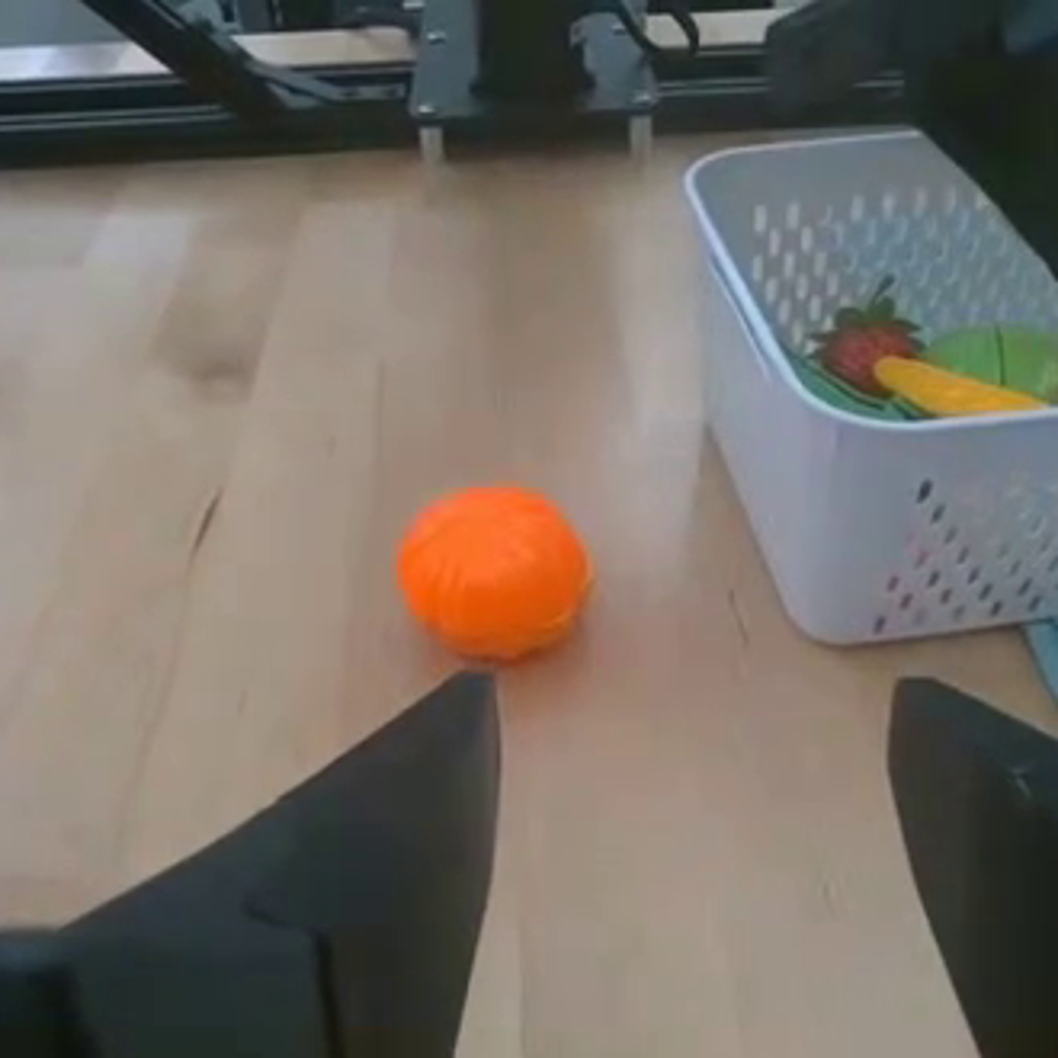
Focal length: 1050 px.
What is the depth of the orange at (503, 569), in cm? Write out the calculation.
True span: about 5.0 cm
Endpoints: (410, 601), (583, 543)
Span in the image = sqrt((583 - 410)^2 + (601 - 543)^2) = 182 px
Distance from the camera = focal length * true span / span in the image = 1050 * 5.0 / 182 = 28.8 cm
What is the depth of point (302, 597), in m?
0.315
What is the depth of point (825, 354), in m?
0.356
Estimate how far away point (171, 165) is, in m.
0.541
